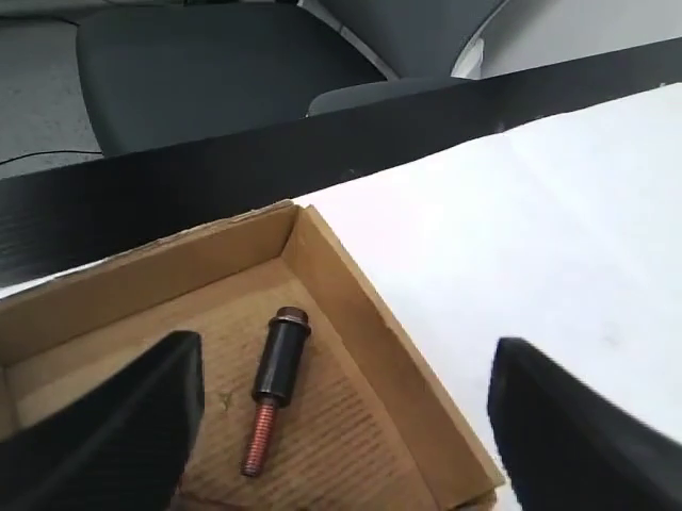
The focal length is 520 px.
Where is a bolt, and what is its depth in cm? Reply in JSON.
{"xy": [290, 329], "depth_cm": 24.4}
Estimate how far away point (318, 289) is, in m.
0.264
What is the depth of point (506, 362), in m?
0.109
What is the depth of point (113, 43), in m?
0.812
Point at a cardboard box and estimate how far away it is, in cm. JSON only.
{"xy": [373, 435], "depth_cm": 24.3}
